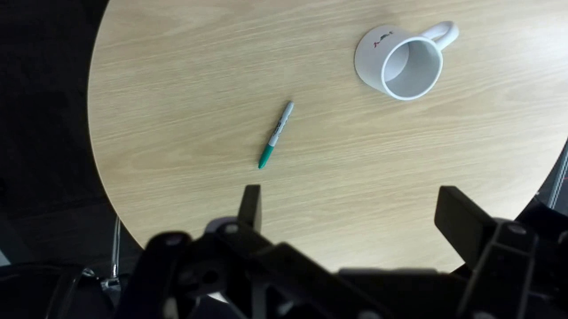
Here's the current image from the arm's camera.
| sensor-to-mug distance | 528 millimeters |
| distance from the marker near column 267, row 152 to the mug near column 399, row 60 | 266 millimeters |
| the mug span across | 129 millimeters |
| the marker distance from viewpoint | 569 millimeters |
